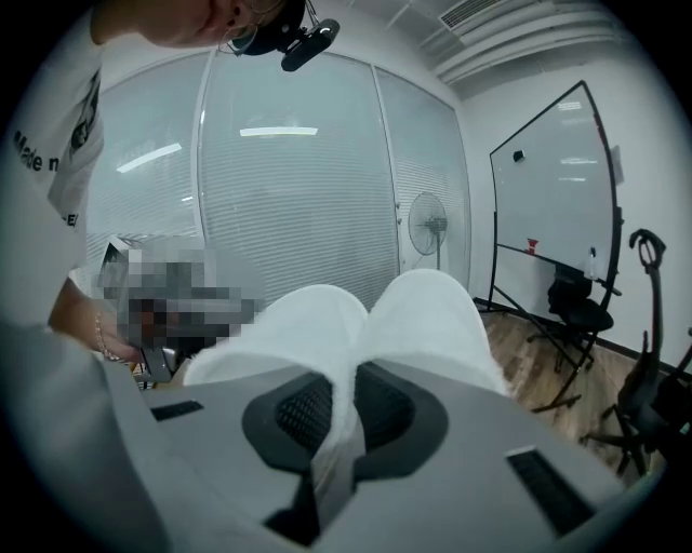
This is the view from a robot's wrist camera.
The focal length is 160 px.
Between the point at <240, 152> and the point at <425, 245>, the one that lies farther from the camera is the point at <425, 245>.
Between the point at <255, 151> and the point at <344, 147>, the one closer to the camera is the point at <255, 151>.
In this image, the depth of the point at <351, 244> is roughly 92.3 centimetres.
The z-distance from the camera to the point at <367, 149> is 83.4 centimetres.
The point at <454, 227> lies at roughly 132.4 centimetres from the camera.
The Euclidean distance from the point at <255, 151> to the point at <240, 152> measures 7.3 centimetres.
